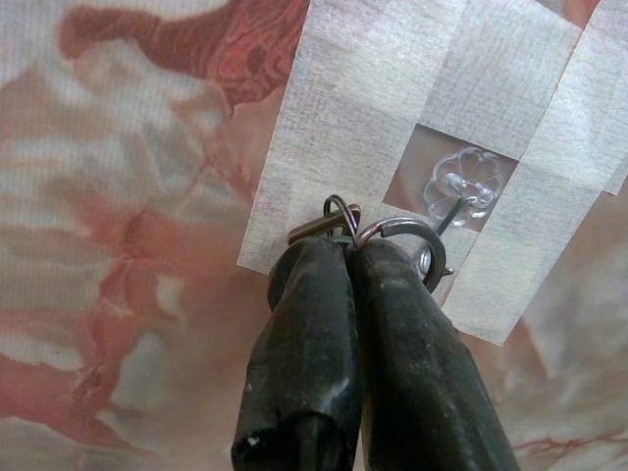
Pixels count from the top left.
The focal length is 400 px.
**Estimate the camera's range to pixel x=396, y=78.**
Its depth is about 10.4 cm.

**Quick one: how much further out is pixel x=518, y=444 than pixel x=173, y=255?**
About 6.2 cm further away.

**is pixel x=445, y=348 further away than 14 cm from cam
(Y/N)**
N.

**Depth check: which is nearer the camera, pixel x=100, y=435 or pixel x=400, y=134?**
pixel x=400, y=134

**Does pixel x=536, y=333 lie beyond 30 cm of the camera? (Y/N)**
N.

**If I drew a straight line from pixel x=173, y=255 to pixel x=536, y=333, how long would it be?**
~13.7 cm

